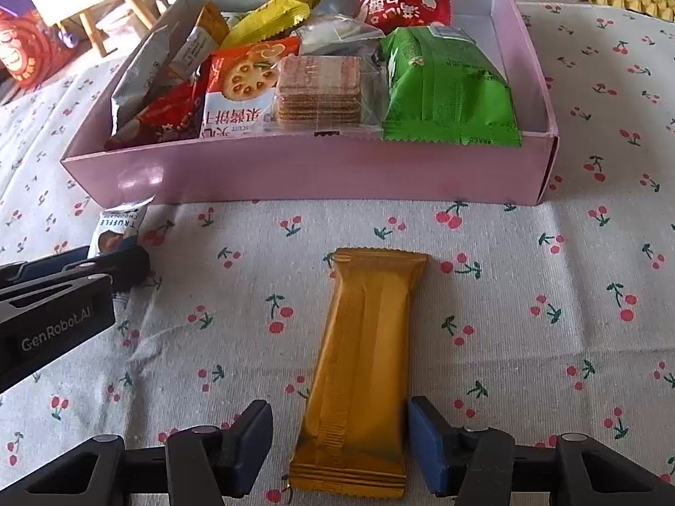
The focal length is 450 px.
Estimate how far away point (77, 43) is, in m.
1.027
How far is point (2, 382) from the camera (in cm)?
9.2
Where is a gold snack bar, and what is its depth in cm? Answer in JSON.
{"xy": [364, 362], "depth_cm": 15.9}
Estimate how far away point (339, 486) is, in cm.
14.1
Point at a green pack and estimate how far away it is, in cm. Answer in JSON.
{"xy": [442, 89], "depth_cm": 16.3}
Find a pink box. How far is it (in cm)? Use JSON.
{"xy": [315, 174], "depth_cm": 20.0}
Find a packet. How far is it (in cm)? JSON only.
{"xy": [117, 232], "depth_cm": 19.2}
